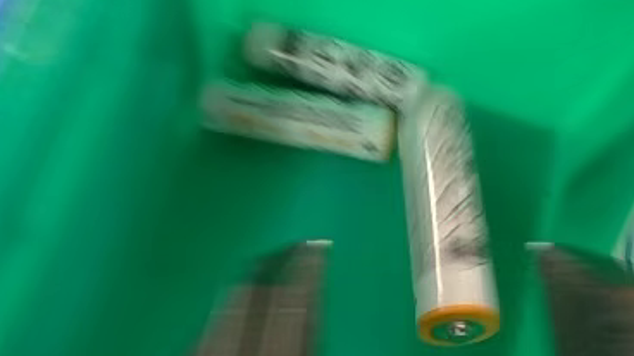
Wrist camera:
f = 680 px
From the viewpoint of this photo, the battery at [447, 224] is 17 cm away.
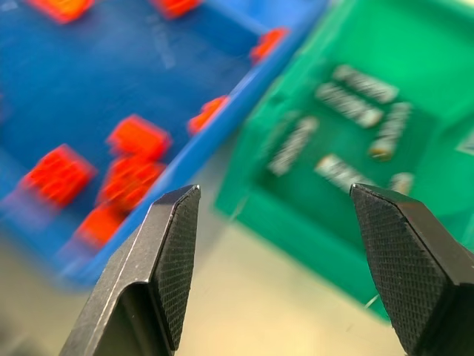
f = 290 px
From the viewpoint of this photo, the battery at [363, 83] is 25 cm away.
